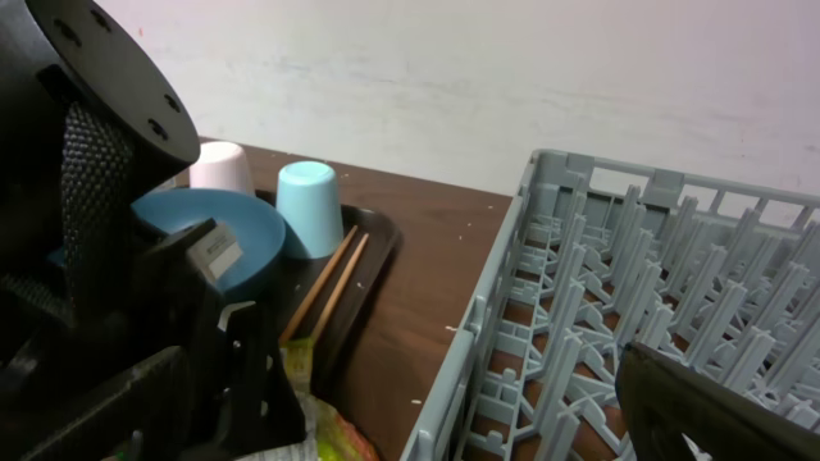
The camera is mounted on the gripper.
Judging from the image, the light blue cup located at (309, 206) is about 3.9 inches long.
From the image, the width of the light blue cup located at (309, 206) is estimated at 2.3 inches.
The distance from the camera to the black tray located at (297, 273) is 16.1 inches.
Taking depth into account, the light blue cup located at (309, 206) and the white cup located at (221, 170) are 4.6 inches apart.
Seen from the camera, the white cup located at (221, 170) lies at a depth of 17.4 inches.
